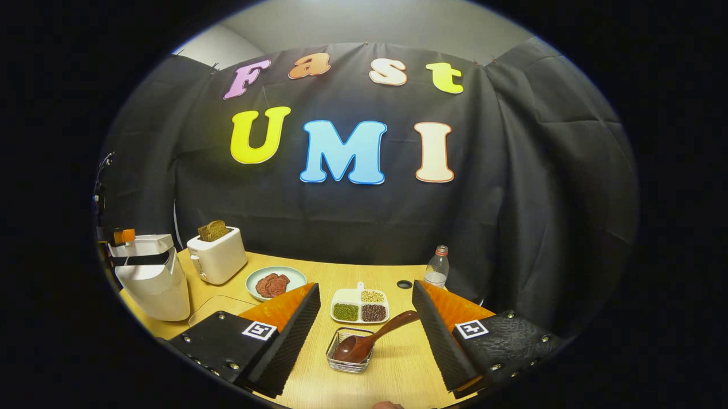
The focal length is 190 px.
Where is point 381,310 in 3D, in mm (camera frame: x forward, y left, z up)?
(404, -44, -312)

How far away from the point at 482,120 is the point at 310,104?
0.793 m

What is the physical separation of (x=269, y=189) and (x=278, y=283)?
43.6 cm

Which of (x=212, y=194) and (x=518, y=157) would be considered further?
(x=212, y=194)

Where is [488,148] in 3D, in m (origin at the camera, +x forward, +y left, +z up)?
(0.643, -0.550, 0.284)

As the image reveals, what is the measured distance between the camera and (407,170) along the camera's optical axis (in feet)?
2.321

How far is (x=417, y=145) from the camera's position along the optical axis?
69.7 cm

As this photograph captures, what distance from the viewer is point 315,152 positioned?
0.692 m

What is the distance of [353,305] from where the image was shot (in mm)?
421

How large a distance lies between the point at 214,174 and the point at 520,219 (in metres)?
1.366

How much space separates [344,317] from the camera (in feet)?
1.215

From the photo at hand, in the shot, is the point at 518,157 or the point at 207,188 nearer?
the point at 518,157

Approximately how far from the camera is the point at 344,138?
69.0cm

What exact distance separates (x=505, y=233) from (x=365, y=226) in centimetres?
58.7

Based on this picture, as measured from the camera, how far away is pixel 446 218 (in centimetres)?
72.4

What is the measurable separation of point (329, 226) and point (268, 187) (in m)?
0.321

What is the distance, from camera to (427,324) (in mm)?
93

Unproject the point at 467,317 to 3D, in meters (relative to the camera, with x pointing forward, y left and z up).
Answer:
(0.076, -0.061, -0.076)

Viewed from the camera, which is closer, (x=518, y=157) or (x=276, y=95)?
(x=518, y=157)

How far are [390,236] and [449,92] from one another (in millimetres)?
832

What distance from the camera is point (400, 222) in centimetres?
72.6
